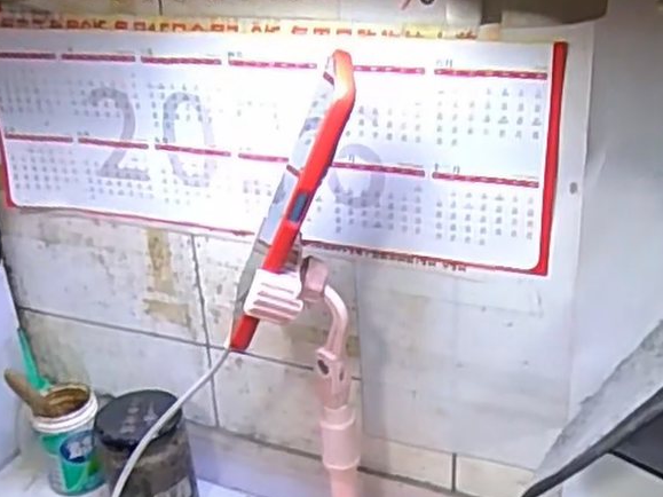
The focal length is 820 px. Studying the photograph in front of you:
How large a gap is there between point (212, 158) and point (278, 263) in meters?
0.165

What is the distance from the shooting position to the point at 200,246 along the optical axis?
0.615m

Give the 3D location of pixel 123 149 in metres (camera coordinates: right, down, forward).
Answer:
(-0.153, -0.073, 0.605)

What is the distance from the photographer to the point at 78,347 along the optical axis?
72.7 cm

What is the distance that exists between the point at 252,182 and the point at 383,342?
0.144 metres

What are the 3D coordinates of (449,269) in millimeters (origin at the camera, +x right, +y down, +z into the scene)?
(75, 14, 526)

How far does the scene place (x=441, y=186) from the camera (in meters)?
0.506

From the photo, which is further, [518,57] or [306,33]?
[306,33]

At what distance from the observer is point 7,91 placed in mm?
625

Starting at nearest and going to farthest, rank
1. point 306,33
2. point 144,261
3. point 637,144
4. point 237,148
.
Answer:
point 637,144 < point 306,33 < point 237,148 < point 144,261

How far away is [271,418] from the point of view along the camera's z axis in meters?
0.663

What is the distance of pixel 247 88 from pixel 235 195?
0.078m

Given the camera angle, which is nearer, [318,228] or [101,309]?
[318,228]

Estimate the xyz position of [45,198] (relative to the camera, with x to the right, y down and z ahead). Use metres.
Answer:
(-0.230, -0.040, 0.657)

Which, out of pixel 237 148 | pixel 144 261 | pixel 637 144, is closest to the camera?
pixel 637 144

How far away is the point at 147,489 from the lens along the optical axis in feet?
1.990

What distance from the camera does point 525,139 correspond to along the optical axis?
47.3 centimetres

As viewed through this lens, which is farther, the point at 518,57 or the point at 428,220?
the point at 428,220

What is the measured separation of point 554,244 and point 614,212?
4.2cm

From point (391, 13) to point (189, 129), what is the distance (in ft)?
0.559

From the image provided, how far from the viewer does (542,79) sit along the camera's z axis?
456 millimetres

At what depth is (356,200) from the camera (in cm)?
53.5

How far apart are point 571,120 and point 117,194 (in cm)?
34.0
